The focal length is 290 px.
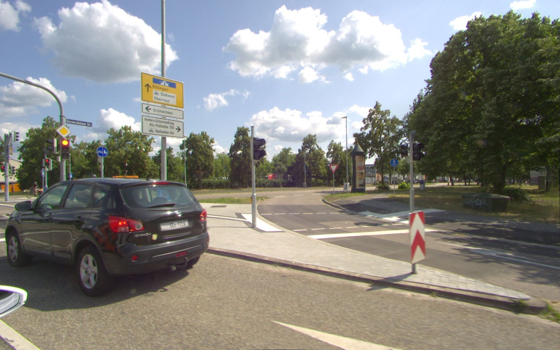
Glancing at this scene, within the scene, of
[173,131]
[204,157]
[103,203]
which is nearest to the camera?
[103,203]

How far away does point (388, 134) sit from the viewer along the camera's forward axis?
37.4 metres

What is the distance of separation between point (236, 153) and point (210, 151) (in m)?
6.64

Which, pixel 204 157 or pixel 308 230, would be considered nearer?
pixel 308 230

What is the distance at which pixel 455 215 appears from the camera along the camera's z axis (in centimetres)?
1243

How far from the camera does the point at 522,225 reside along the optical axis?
32.8 feet

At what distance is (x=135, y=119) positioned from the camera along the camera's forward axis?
12.4 metres

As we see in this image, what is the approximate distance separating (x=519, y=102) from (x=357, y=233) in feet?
51.5

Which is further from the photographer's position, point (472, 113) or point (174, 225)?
point (472, 113)

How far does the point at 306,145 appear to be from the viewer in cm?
7226

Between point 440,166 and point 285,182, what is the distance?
173 ft

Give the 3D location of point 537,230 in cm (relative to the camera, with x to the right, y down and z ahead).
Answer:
(815, 154, 906)

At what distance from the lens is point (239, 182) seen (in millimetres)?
58301

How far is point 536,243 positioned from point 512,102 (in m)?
9.97

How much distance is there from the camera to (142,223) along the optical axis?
377cm

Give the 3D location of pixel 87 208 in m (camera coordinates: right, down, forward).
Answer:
(-3.16, 0.44, 4.68)

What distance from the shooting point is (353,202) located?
63.6ft

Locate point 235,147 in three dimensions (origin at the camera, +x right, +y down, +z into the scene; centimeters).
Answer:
(-845, -593, 5430)

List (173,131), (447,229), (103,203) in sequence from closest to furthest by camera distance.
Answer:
1. (103,203)
2. (447,229)
3. (173,131)

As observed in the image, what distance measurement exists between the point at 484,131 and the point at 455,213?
18.4ft

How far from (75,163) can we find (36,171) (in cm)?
604

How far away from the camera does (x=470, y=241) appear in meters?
8.08

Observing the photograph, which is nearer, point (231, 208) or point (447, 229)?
point (447, 229)
